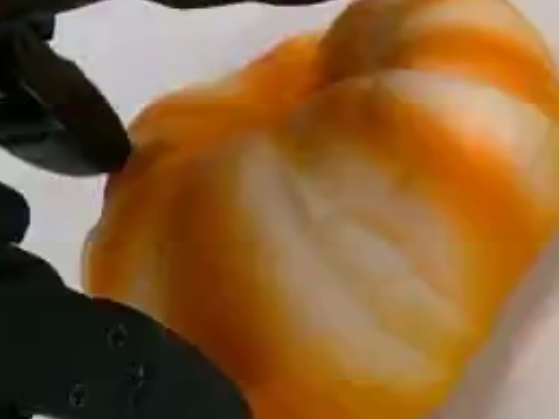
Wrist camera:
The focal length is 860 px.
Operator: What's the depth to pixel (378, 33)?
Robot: about 16.0 centimeters
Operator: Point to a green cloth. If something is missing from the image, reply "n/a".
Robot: n/a
